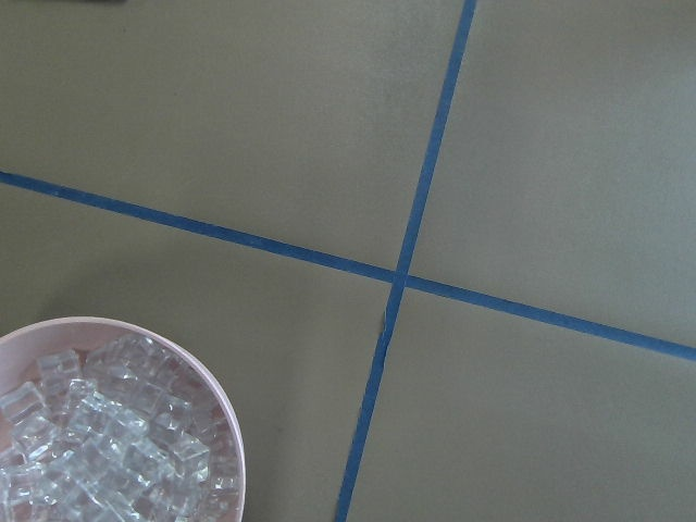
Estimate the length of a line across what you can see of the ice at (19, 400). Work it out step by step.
Real span ≈ 1.9 cm
Edge pixels: (15, 391), (27, 415)
Span in pixels = √((27 - 15)² + (415 - 391)²) = 27 px
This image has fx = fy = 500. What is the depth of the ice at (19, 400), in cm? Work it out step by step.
Depth = focal length × real span / span in pixels = 500 × 1.9 / 27 = 35.2 cm
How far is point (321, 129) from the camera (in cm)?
41.9
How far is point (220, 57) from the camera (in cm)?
42.4
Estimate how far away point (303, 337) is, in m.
0.40
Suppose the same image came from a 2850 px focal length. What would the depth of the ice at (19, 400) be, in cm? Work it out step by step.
Depth = focal length × real span / span in pixels = 2850 × 1.9 / 27 = 200.6 cm
